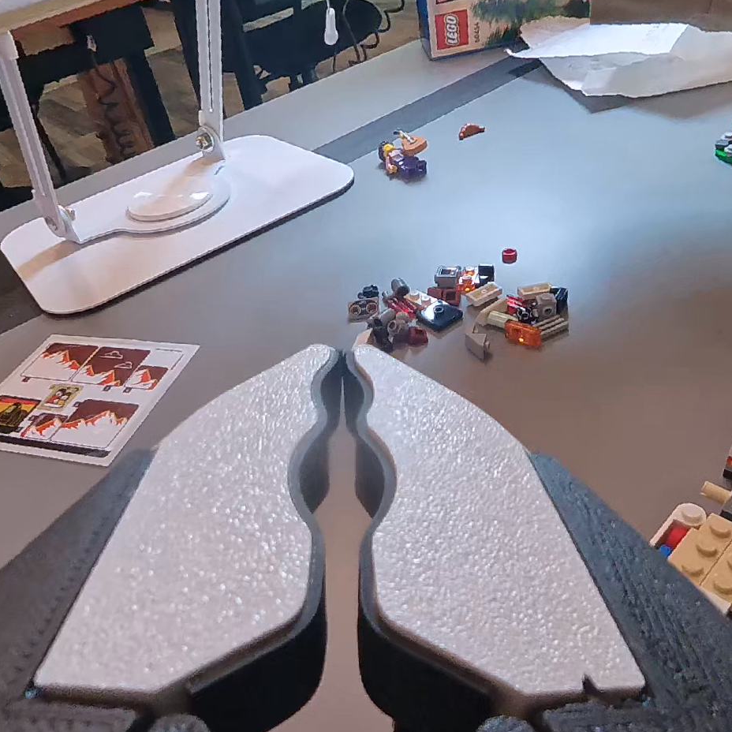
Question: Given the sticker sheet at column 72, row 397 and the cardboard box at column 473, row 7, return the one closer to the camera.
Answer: the sticker sheet

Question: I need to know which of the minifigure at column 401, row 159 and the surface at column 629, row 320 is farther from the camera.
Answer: the minifigure at column 401, row 159

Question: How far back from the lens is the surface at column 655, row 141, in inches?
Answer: ~16.6 inches

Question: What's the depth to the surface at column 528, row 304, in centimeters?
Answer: ~29.8 centimeters

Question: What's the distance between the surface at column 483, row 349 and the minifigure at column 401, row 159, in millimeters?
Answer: ~214 millimeters

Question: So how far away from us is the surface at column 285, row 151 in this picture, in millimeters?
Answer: ~505 millimeters

